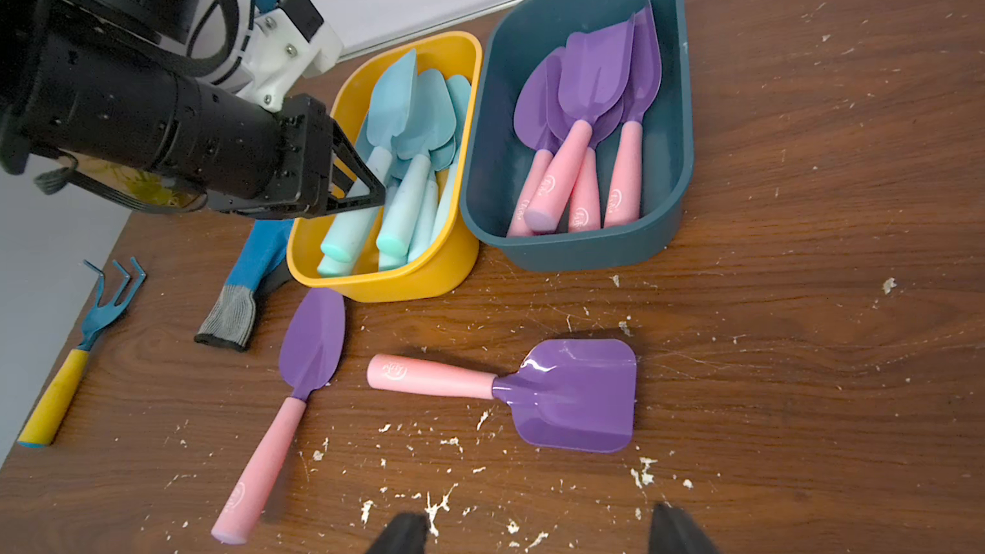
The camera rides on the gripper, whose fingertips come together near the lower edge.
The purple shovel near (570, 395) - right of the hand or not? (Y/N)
Y.

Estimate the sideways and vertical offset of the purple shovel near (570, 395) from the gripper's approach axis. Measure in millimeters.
30 mm to the right / 106 mm down.

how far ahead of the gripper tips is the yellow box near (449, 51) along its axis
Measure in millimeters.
Around 418 mm.

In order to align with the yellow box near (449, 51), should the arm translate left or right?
Left.

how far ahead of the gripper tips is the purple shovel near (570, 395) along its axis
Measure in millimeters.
Around 175 mm.

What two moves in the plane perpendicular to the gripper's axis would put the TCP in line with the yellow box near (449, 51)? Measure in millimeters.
77 mm to the left / 93 mm up.

